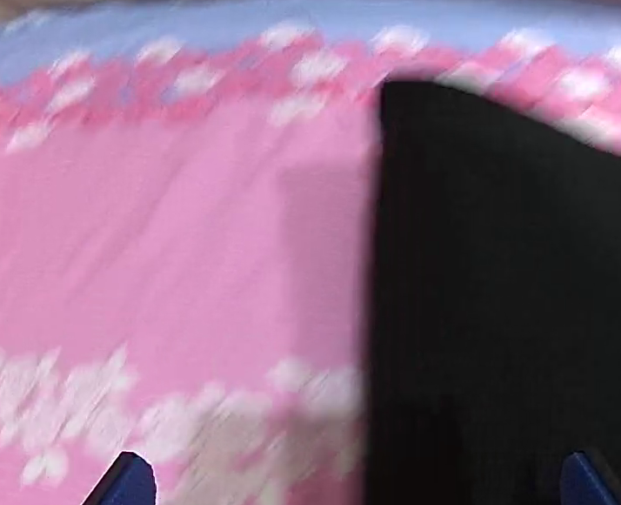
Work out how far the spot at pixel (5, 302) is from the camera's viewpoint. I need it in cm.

It's roughly 25.2 centimeters from the lens.

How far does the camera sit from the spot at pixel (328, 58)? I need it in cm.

I'd say 38.3 centimeters.

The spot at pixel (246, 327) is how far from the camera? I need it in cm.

That's 22.8 centimeters.

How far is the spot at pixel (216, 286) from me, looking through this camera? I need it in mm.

Close to 245 millimeters.

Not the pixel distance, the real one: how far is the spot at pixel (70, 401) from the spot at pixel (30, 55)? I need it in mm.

Estimated: 401 millimeters.

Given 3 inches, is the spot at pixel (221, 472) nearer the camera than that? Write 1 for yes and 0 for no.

0

